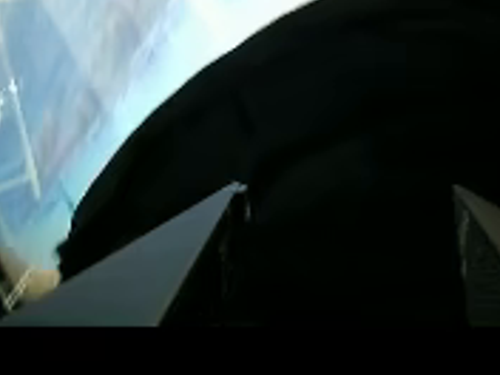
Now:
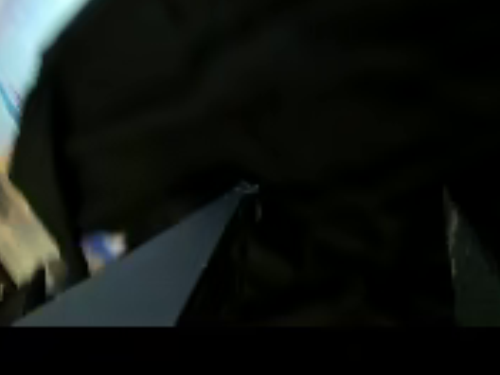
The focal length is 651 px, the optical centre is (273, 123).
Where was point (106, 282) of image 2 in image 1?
on the gripper
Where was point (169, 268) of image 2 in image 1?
on the gripper
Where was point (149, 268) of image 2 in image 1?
on the gripper
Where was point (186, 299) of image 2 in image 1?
on the gripper
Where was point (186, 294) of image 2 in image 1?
on the gripper
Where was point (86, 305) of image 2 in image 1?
on the gripper
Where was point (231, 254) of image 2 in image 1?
on the gripper
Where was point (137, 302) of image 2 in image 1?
on the gripper
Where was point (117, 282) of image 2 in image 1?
on the gripper
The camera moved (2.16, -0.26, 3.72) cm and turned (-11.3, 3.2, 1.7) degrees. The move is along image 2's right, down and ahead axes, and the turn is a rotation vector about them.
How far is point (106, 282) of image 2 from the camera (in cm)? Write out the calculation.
Match in image 1: it moves with the camera, so can't triangulate
Estimated depth: about 11.2 cm
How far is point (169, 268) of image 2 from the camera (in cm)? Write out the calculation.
Match in image 1: it moves with the camera, so can't triangulate
Estimated depth: about 11.7 cm
